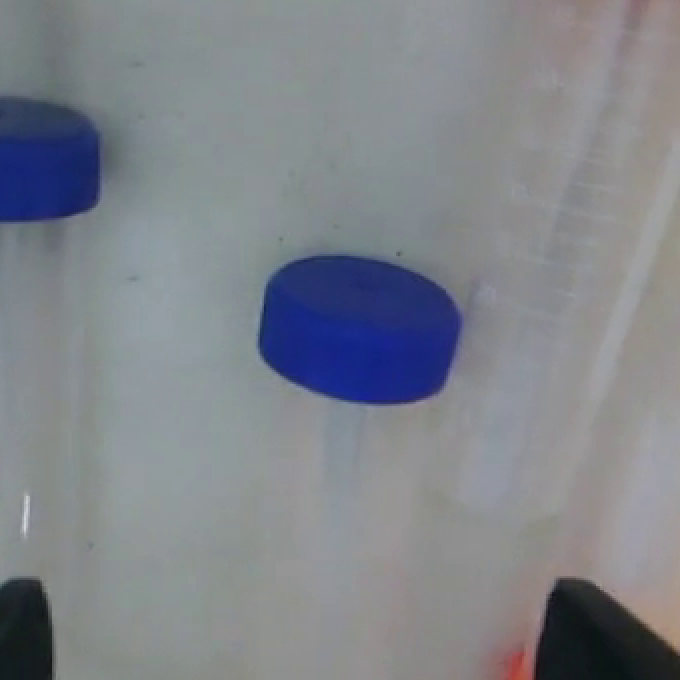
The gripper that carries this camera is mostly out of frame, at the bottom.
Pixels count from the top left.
Robot, how far up or down in your own frame do you need to shift to line up with the blue cap at (x=359, y=331)? Tell me briefly.
1.0 inches up.

Give the lateral move that would center the gripper on the blue cap at (x=359, y=331). Reply in plain English.
0.4 inches to the right to line up with the blue cap at (x=359, y=331).

Along the approach direction, how far must the gripper still advance to reach the blue cap at (x=359, y=331)? Tell me briefly.
Something like 2.0 inches.

